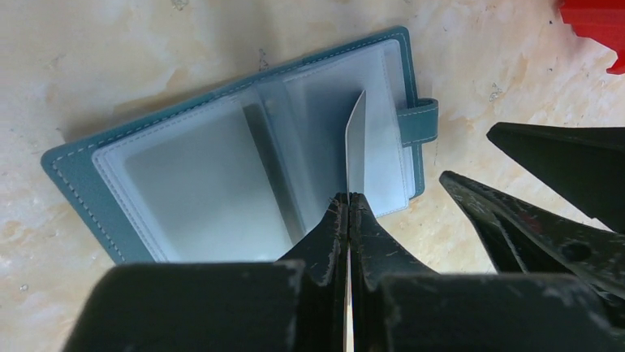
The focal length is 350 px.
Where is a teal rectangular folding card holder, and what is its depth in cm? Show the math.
Location: (201, 184)
Edges: (91, 230), (436, 104)
Size in pixels = √((436 - 91)² + (230 - 104)²) = 367 px
Real size ≈ 16.6 cm
Depth = focal length × real size / size in pixels = 350 × 16.6 / 367 = 15.8 cm
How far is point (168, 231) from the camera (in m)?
0.145
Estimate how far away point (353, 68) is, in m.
0.167
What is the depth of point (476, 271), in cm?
30.1
